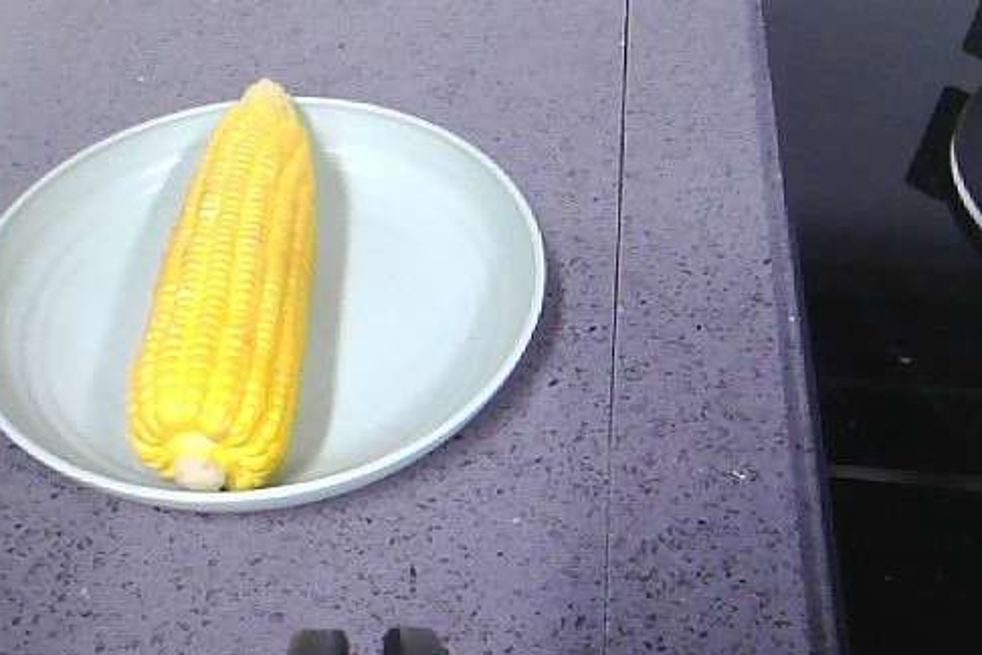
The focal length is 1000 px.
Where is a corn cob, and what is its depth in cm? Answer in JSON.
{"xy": [217, 364], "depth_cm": 28.3}
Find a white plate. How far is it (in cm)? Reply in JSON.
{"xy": [429, 273], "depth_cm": 36.5}
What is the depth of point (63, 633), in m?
0.289
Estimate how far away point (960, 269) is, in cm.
34.9
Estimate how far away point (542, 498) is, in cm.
30.7
